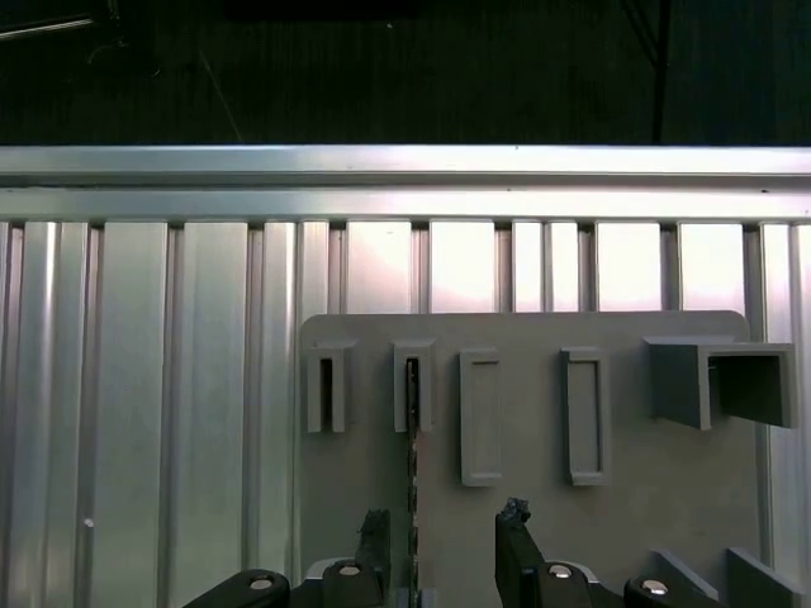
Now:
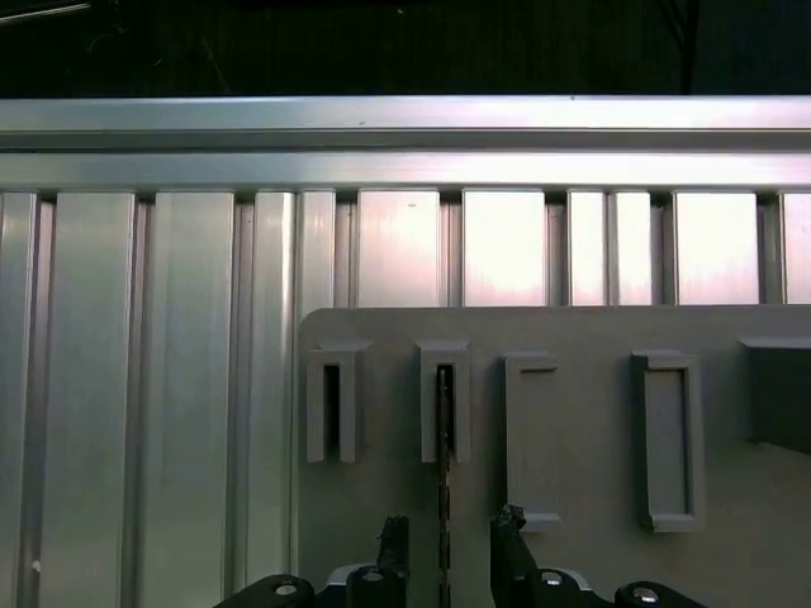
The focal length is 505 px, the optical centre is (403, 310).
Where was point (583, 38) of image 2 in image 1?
[563, 52]
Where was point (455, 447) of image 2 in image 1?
[420, 420]
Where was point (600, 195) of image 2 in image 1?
[538, 225]
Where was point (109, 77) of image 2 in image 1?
[109, 87]
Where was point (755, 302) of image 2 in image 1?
[658, 308]
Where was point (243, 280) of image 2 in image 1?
[255, 291]
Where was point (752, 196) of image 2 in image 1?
[656, 226]
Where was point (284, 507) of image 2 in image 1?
[288, 471]
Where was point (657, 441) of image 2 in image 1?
[577, 416]
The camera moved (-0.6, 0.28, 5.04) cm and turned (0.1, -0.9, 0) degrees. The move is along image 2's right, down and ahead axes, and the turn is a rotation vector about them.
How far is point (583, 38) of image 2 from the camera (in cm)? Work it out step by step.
Same point in image 1: (563, 52)
Lens distortion: small
Corrected for the turn = (563, 52) rotated by (-0.1, 0.9, 0) degrees = (572, 52)
Disparity in y = 52 - 38 = 14 px
Pixels from centre = 52 - 310 = -258 px
Depth = (focal length · move down - pixels from centre · move ahead) / disparity = (505 · 0.28 - (-258) · 5.04) / 14 = (141.4 - (-1300.32)) / 14 = 1441.72 / 14 = 103.0 cm
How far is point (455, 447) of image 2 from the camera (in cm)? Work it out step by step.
Same point in image 1: (420, 420)
Lens distortion: small
Corrected for the turn = (420, 420) rotated by (-0.1, 0.9, 0) degrees = (428, 421)
Disparity in x = 428 - 455 = -27 px
Pixels from centre = 428 - 403 = 25 px
Depth = (focal length · move right - pixels from centre · move ahead) / disparity = (505 · (-0.6) - 25 · 5.04) / (-27) = (-303 - 126) / (-27) = -429 / (-27) = 15.9 cm
